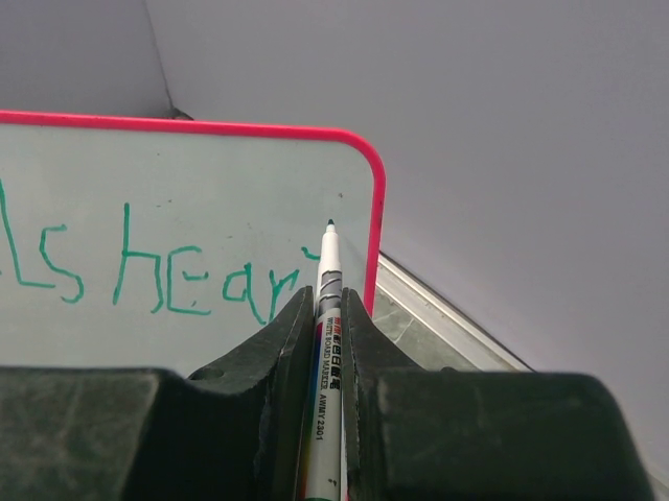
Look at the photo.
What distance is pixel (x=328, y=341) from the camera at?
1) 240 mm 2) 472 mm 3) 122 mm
3) 122 mm
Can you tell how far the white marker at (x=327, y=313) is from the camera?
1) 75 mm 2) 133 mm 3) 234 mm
2) 133 mm
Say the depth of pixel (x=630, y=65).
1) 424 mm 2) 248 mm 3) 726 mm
2) 248 mm
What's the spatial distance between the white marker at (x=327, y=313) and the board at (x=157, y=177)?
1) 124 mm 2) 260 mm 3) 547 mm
1) 124 mm
